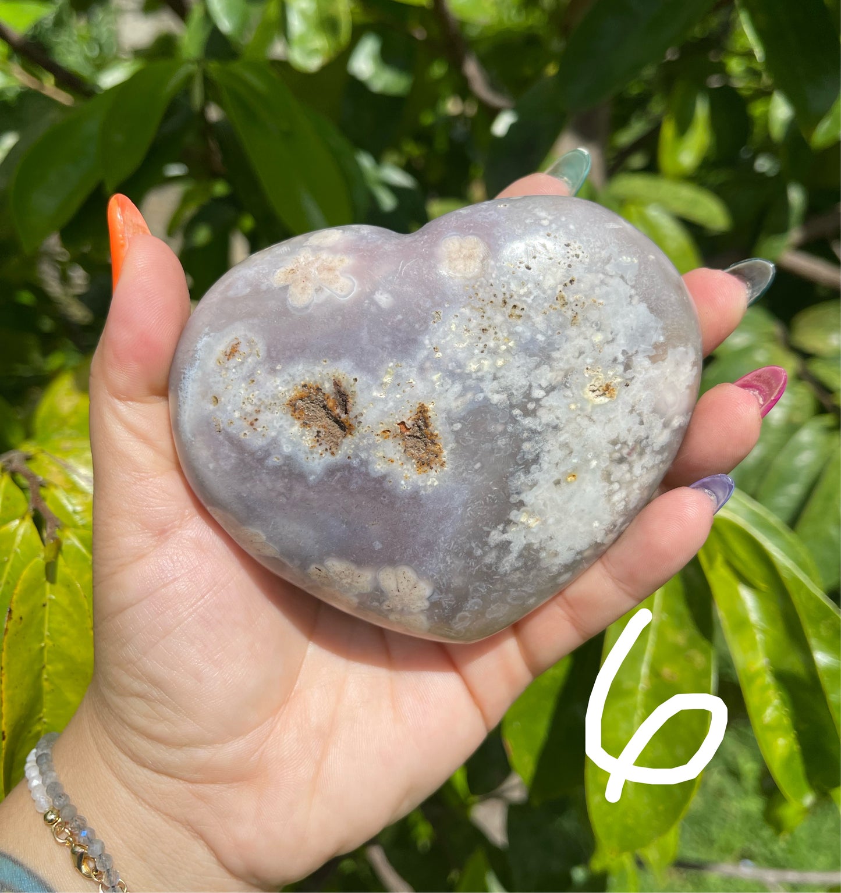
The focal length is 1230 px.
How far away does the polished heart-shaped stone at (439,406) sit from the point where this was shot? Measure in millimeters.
267 mm
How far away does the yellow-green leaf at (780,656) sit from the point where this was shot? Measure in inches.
11.2 in
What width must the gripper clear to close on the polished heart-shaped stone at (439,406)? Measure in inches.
4.6 in
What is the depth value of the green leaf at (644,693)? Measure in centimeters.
28.7 cm
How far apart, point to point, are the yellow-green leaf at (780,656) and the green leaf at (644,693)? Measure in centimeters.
3.2 cm
